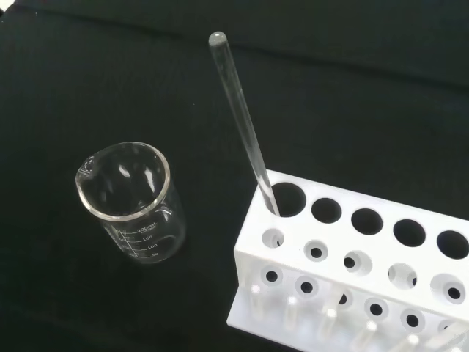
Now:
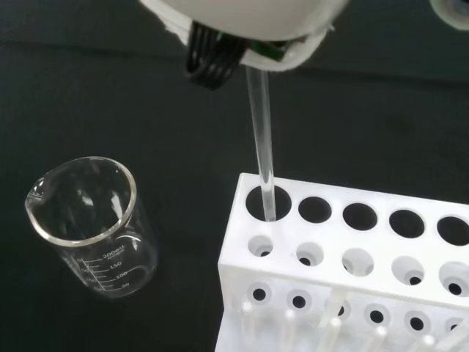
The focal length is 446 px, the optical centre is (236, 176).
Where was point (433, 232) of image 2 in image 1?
[432, 243]
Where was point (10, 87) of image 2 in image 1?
[68, 60]
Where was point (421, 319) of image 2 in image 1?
[417, 317]
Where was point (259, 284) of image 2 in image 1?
[272, 267]
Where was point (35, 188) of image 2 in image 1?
[85, 165]
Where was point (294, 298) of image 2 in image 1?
[303, 284]
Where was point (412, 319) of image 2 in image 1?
[408, 316]
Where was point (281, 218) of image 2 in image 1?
[295, 215]
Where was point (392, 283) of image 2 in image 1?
[386, 285]
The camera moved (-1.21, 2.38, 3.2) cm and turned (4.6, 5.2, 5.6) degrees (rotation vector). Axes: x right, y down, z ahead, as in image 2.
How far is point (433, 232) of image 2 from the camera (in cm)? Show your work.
Match in image 1: (432, 243)
Lens distortion: small
Corrected for the turn = (432, 243) rotated by (-4.6, -5.2, -5.6) degrees = (395, 260)
Shift in x = 395 − 433 = -38 px
Pixels from centre = 395 − 236 = 159 px
Depth = (focal length × move right − pixels from centre × move ahead) / shift = (446 × (-1.21) − 159 × 3.2) / (-38) = (-539.66 − 508.8) / (-38) = -1048.46 / (-38) = 27.6 cm
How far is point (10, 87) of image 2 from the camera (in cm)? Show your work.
Match in image 1: (68, 60)
Lens distortion: small
Corrected for the turn = (68, 60) rotated by (-4.6, -5.2, -5.6) degrees = (14, 113)
Shift in y = 113 − 87 = 26 px
Pixels from centre = 113 − 176 = -63 px
Depth = (focal length × move down − pixels from centre × move ahead) / shift = (446 × 2.38 − (-63) × 3.2) / 26 = (1061.48 − (-201.6)) / 26 = 1263.08 / 26 = 48.6 cm
